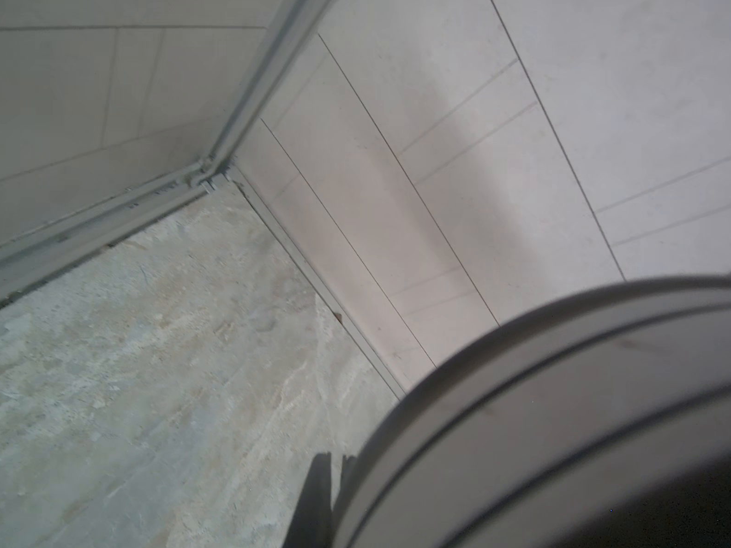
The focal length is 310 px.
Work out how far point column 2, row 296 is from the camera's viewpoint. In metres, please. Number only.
0.224
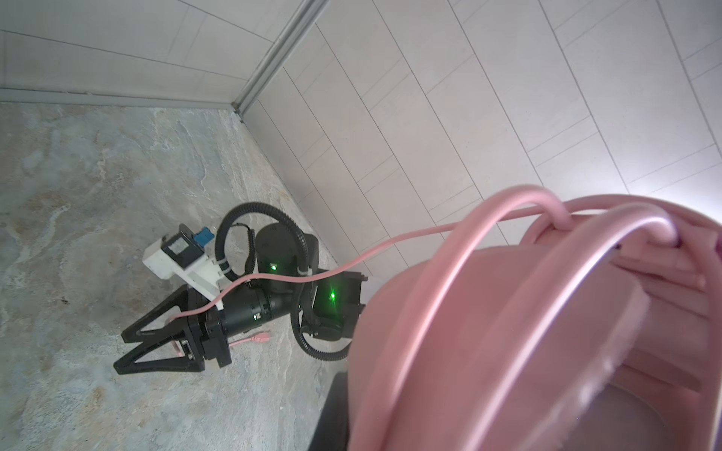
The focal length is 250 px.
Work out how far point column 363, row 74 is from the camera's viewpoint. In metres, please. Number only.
0.634
